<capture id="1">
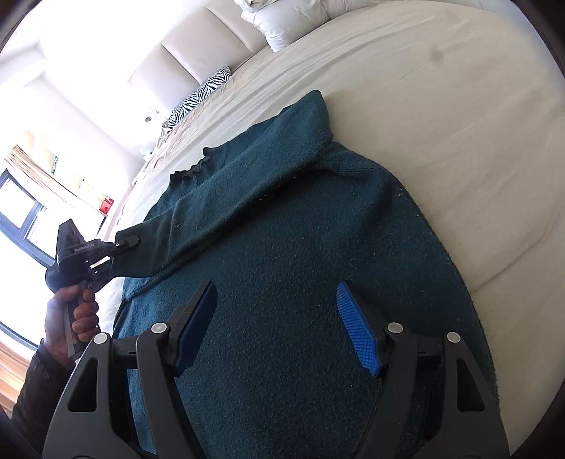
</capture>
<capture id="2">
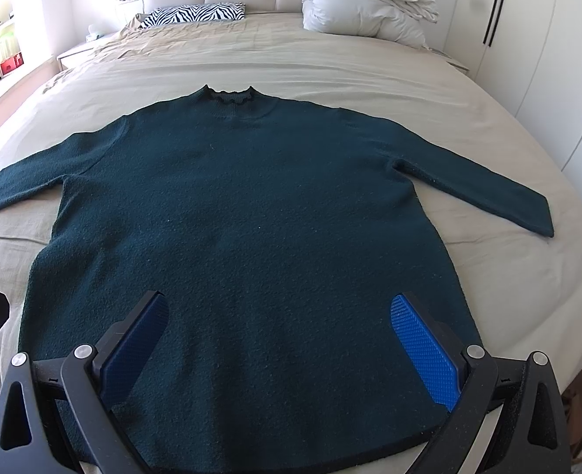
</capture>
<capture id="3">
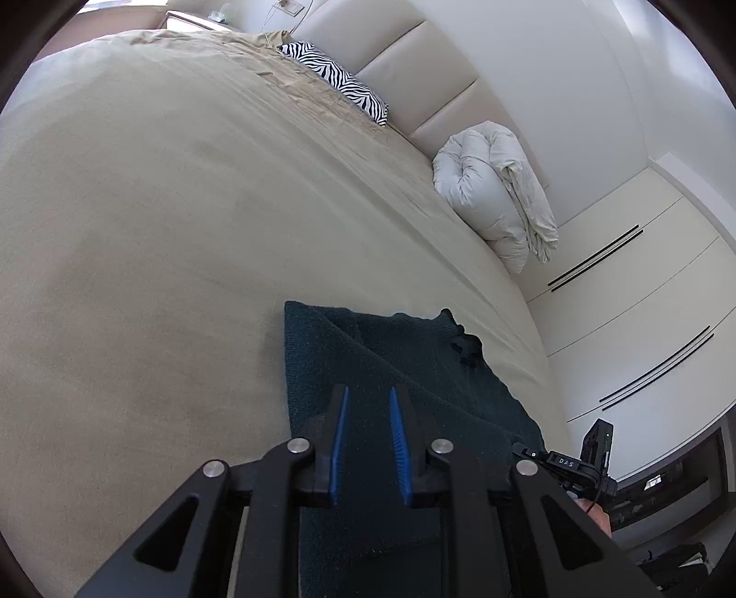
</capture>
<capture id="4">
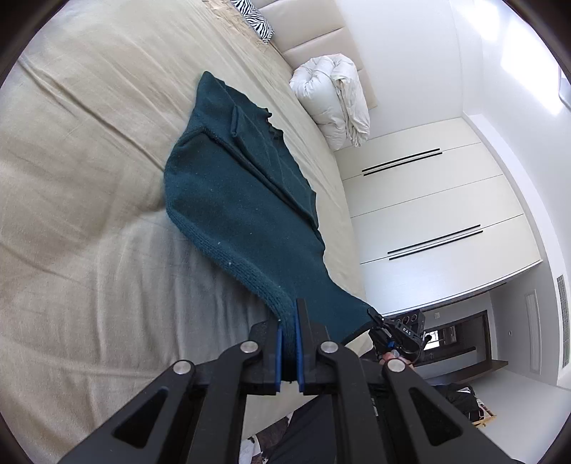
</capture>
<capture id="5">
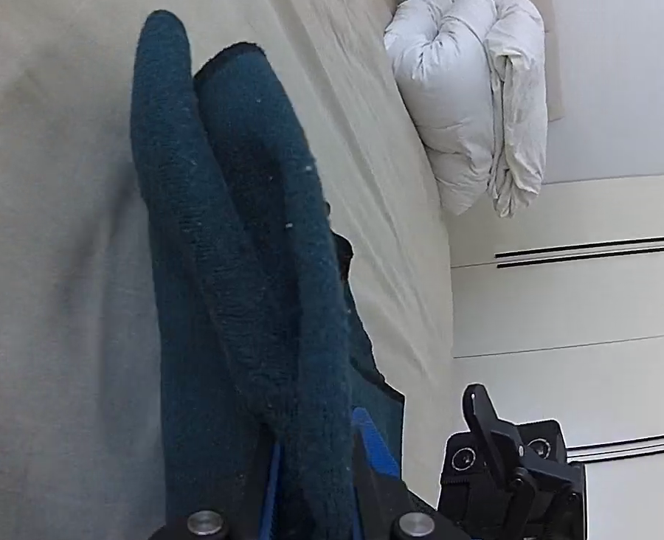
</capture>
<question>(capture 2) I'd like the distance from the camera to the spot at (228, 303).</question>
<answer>230 millimeters</answer>
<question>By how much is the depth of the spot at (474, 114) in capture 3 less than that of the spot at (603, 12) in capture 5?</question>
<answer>258 millimeters</answer>
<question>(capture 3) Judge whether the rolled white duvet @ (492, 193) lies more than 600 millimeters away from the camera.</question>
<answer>Yes</answer>
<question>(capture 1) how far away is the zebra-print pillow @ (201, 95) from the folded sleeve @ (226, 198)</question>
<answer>1433 millimeters</answer>
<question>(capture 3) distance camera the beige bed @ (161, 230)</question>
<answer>138 millimeters</answer>
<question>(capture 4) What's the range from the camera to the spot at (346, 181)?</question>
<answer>2422 millimeters</answer>
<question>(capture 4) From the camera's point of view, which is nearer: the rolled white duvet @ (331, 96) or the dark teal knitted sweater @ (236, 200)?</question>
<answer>The dark teal knitted sweater</answer>
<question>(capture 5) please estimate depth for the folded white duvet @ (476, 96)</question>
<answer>1112 millimeters</answer>
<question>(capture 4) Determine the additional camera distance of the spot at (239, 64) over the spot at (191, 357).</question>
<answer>310 millimeters</answer>
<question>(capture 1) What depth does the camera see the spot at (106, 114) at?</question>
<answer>1551 millimeters</answer>
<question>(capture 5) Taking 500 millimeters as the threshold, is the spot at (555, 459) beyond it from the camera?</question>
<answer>No</answer>
